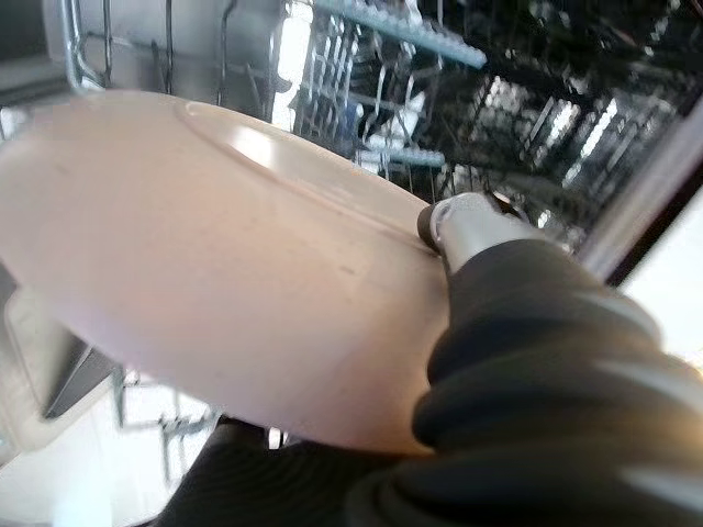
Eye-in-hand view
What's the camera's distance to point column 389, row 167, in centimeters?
40.3
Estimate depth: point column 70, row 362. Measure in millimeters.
355
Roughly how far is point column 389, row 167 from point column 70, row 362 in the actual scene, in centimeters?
40.9
